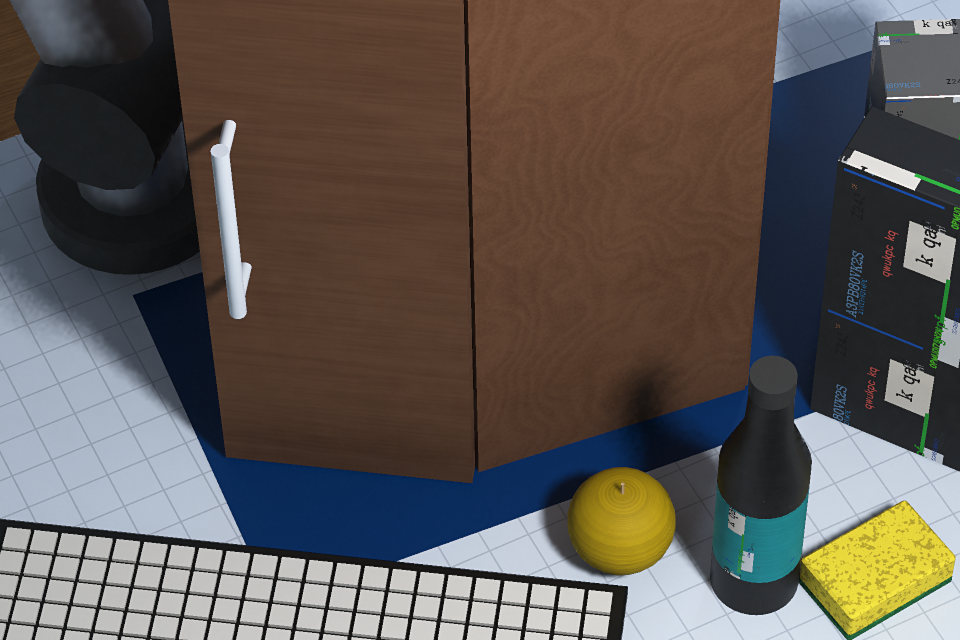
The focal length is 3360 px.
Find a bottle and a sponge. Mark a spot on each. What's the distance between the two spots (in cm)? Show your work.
Bottle: at (761, 497), depth ≈ 214.9 cm
Sponge: at (876, 570), depth ≈ 224.3 cm
Offset across the image ≈ 10.0 cm
Depth offset = 224.3 − 214.9 = 9.4 cm
Distance = √(offset across the image² + depth offset²) = √(10.0² + 9.4²) = 13.7 cm
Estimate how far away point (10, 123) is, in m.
3.536
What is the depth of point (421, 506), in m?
2.315
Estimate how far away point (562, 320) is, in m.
2.230
